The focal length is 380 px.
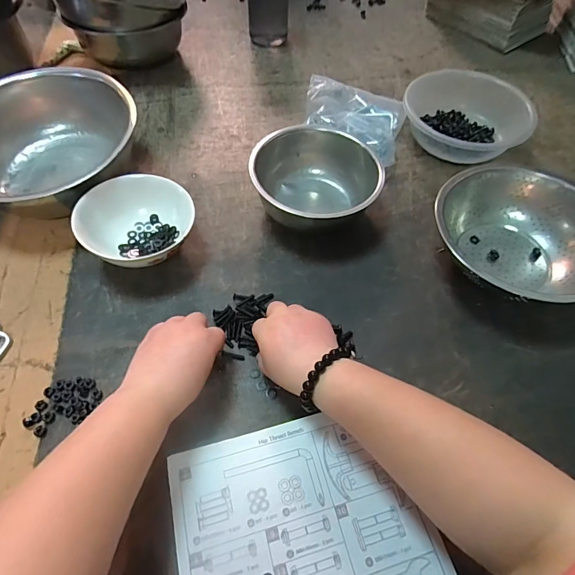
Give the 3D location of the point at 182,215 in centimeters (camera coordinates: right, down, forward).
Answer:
(-12.9, -8.8, 47.2)

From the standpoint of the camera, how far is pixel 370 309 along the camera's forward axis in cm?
46.3

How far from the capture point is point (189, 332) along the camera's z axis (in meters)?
0.35

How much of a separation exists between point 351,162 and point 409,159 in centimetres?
14.5

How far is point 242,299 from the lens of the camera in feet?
1.50

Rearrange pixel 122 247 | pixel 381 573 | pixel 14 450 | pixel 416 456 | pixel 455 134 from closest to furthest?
pixel 416 456 < pixel 381 573 < pixel 14 450 < pixel 122 247 < pixel 455 134

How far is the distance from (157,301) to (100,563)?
27.3 centimetres

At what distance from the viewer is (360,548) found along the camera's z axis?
1.025 ft

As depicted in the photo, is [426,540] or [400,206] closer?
[426,540]

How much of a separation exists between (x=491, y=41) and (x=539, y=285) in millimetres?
632

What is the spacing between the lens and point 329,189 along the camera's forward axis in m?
0.57

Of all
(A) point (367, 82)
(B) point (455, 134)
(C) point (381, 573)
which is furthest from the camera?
(A) point (367, 82)

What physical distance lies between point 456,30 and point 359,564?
103.1 cm

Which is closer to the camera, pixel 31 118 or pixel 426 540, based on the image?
pixel 426 540

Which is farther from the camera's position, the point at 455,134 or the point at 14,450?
the point at 455,134

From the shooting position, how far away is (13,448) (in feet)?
1.20

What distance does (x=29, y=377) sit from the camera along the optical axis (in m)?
0.40

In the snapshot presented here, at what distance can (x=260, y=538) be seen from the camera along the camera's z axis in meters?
0.31

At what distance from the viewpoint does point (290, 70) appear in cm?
75.4

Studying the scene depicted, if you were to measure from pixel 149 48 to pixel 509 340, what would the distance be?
0.76 metres

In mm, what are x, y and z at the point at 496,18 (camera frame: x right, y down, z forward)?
(429, -551, 785)

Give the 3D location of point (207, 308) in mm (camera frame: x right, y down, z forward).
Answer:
(-94, 24, 449)

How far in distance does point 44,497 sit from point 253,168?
15.47 inches
